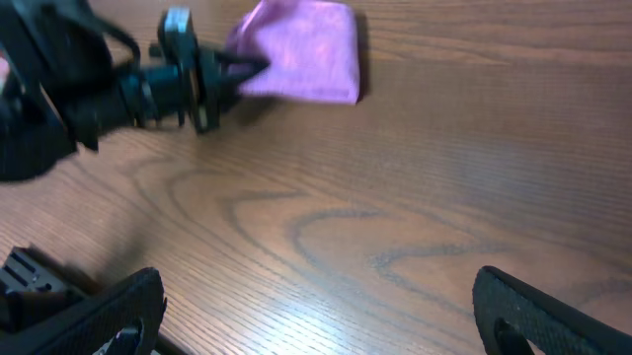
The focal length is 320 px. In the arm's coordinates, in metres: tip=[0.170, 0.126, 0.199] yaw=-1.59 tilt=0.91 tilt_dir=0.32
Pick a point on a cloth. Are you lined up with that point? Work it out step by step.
Cloth: pixel (299, 33)
Spot straight below the gripper: (410, 308)
Offset right in the image ≈ -0.092 m
Offset up in the image ≈ 0.310 m
Image right, in the arm's axes = (cos(yaw), sin(yaw)) = (cos(-1.59), sin(-1.59)) = (-0.019, -1.000)
Image up, in the arm's axes = (-sin(yaw), cos(yaw)) = (1.000, -0.019)
Move = offset right · image right + offset up · image up = -0.092 · (-0.019, -1.000) + 0.310 · (1.000, -0.019) = (0.312, 0.086) m
New position = tip + move = (0.170, 0.126) + (0.312, 0.086) = (0.482, 0.212) m
Distance to move = √(0.312² + 0.086²) = 0.324 m
Lined up (within 0.02 m)? 0.324 ≥ 0.02, so no
